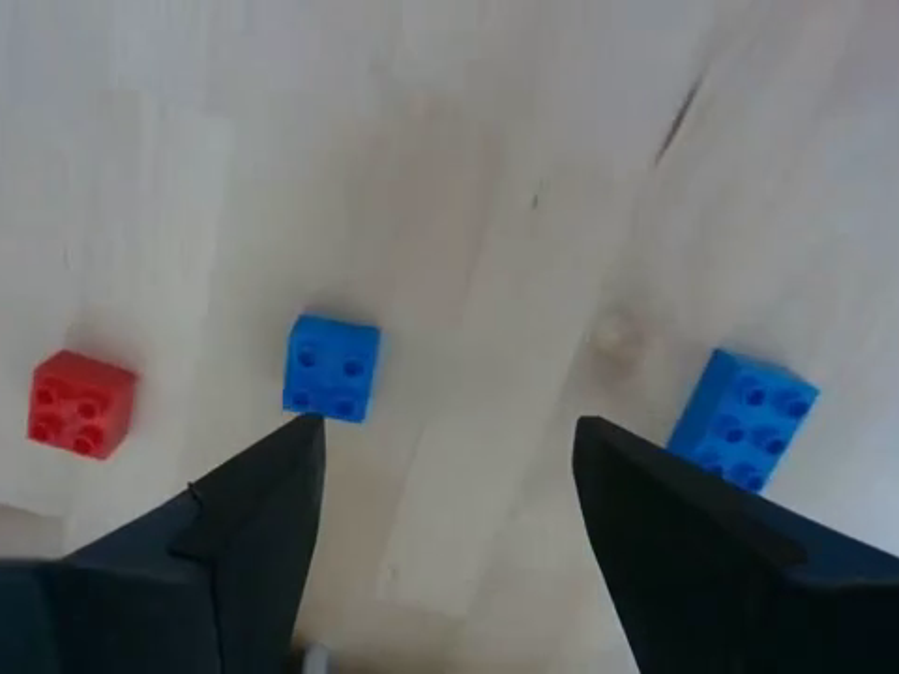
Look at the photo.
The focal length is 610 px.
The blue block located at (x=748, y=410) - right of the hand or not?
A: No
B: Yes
B: Yes
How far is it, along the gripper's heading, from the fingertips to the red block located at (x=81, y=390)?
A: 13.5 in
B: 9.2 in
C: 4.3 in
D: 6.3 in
C: 4.3 in
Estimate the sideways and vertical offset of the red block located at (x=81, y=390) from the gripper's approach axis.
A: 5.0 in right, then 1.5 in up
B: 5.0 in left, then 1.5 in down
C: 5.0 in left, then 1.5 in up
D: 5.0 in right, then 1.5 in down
B: 5.0 in left, then 1.5 in down
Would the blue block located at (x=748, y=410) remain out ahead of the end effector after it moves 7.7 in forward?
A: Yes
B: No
B: No
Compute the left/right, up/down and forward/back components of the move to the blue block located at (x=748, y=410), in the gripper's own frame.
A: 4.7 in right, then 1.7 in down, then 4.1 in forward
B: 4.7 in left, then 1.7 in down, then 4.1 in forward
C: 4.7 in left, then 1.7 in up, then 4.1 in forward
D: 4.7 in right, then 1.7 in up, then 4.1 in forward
A: 4.7 in right, then 1.7 in down, then 4.1 in forward
